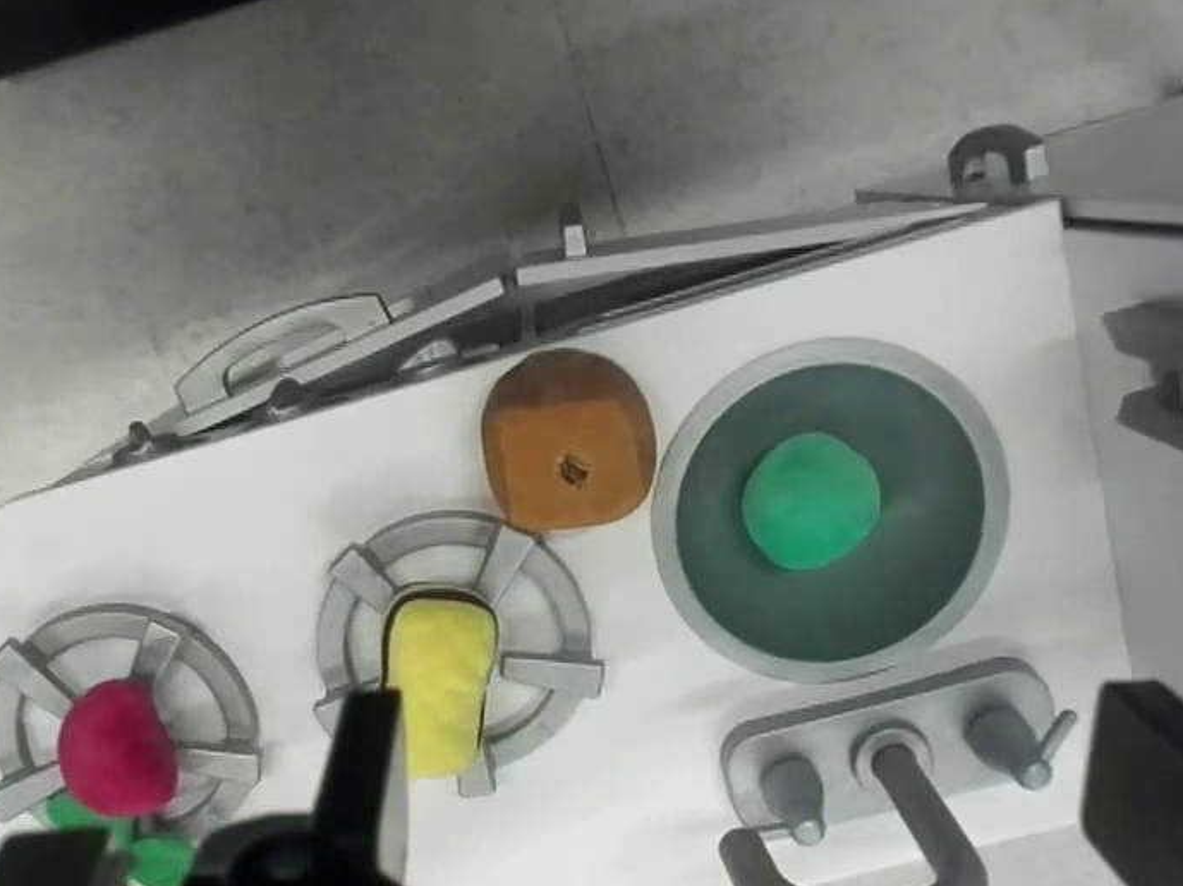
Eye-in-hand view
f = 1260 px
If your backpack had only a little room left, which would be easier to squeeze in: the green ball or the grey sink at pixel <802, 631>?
the green ball

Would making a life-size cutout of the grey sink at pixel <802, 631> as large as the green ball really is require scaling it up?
no

